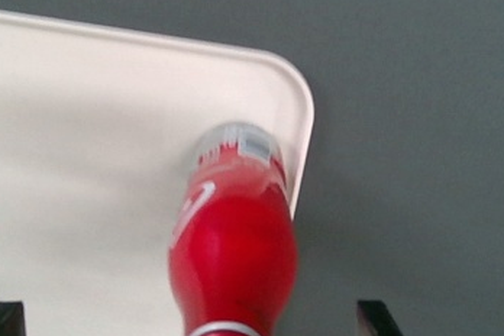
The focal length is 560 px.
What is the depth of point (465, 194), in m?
0.327
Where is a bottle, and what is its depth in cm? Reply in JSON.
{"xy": [230, 271], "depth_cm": 19.2}
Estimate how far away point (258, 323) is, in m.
0.176
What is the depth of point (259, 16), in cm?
30.1
